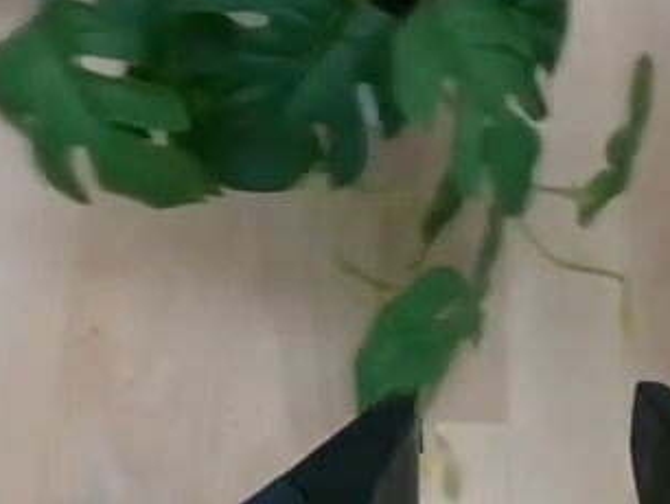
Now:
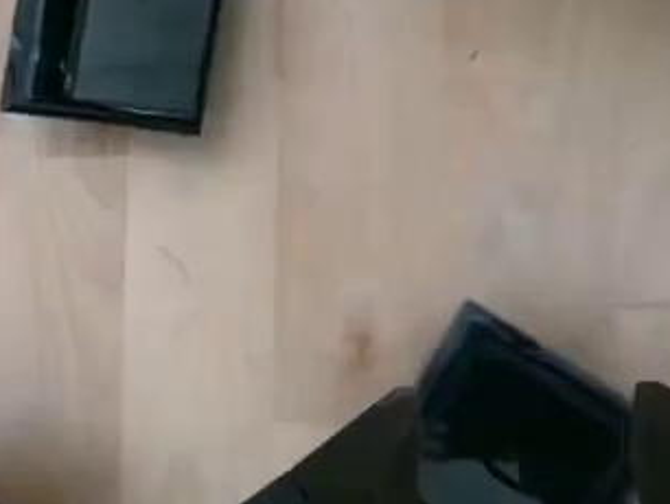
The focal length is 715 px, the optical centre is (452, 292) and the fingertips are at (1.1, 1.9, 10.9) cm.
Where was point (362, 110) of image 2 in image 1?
out of view
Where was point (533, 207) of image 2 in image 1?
[130, 470]
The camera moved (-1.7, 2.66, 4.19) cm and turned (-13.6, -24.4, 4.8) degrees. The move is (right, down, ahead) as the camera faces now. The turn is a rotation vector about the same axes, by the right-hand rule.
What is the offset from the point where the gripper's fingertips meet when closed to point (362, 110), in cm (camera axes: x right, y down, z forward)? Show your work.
In image 1: out of view, so can't triangulate
Depth ≈ 20.1 cm
Right of the camera = (x - centre x) * depth / focal length = (362 - 452) * 20.1 / 715 = -2.5 cm
Down from the camera = (y - centre y) * depth / focal length = (110 - 292) * 20.1 / 715 = -5.1 cm
Offset = (right, down, depth) - fingertips = (-2.5, -5.1, 20.1) - (1.1, 1.9, 10.9) = (-3.6, -7.0, 9.2) cm
If I closed now, would that point be between the fingertips? no
